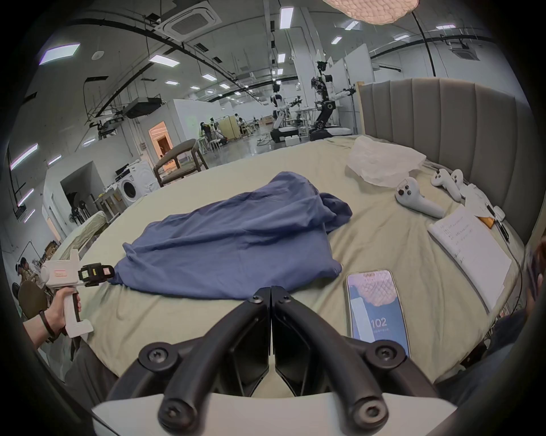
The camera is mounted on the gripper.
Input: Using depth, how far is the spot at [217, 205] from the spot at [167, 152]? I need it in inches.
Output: 78.5
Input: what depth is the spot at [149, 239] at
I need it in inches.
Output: 17.0
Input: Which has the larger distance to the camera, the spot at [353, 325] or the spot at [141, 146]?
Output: spot at [141, 146]
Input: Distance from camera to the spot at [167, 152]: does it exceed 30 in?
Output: Yes
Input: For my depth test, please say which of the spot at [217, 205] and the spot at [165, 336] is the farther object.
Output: spot at [217, 205]
